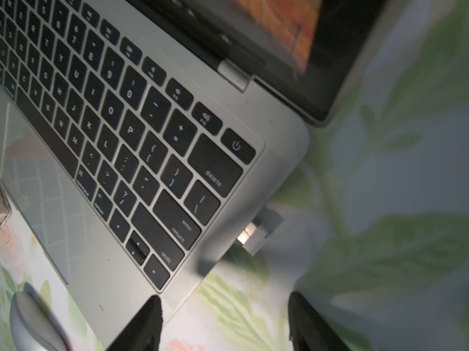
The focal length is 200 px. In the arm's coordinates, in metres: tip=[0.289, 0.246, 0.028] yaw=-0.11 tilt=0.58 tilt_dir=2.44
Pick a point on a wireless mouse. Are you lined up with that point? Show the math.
Wireless mouse: pixel (39, 344)
Spot straight below the gripper: (235, 282)
Error right in the image ≈ -0.217 m
Error up in the image ≈ -0.127 m
Image right, in the arm's axes = (cos(yaw), sin(yaw)) = (cos(-0.11), sin(-0.11)) = (0.994, -0.110)
Image up, in the arm's axes = (-sin(yaw), cos(yaw)) = (0.110, 0.994)
Move = error right × image right + error up × image up = -0.217 × (0.994, -0.110) + (-0.127) × (0.110, 0.994) = (-0.230, -0.102) m
Goal = tip + move = (0.289, 0.246) + (-0.230, -0.102) = (0.059, 0.144) m
Length of the move = √((-0.230)² + (-0.102)²) = 0.252 m
Lined up (within 0.02 m)? 0.252 ≥ 0.02, so no
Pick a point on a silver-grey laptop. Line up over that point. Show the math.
Silver-grey laptop: pixel (137, 113)
Spot straight below the gripper: (235, 282)
Error right in the image ≈ -0.057 m
Error up in the image ≈ 0.084 m
Image right, in the arm's axes = (cos(yaw), sin(yaw)) = (cos(-0.11), sin(-0.11)) = (0.994, -0.110)
Image up, in the arm's axes = (-sin(yaw), cos(yaw)) = (0.110, 0.994)
Move = error right × image right + error up × image up = -0.057 × (0.994, -0.110) + 0.084 × (0.110, 0.994) = (-0.047, 0.090) m
Goal = tip + move = (0.289, 0.246) + (-0.047, 0.090) = (0.242, 0.336) m
Length of the move = √((-0.047)² + 0.090²) = 0.102 m
Already lined up (within 0.02 m)? 0.102 ≥ 0.02, so no
